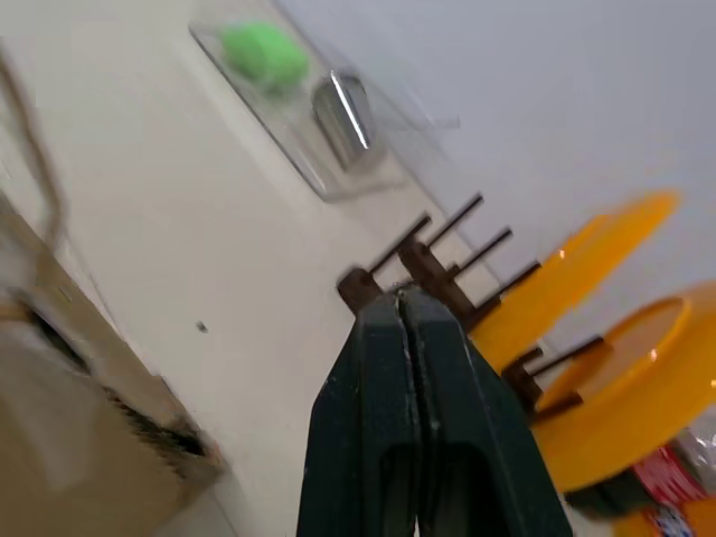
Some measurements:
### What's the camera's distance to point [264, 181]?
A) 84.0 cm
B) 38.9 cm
B)

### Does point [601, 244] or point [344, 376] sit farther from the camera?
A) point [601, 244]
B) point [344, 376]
A)

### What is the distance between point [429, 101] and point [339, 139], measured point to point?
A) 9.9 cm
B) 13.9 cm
B)

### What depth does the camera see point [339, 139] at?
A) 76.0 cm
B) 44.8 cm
B)

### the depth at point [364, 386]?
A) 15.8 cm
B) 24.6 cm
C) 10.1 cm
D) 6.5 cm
D)

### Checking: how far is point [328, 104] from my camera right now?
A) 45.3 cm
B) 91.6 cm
A)

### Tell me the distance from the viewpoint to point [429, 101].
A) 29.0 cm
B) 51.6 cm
B)

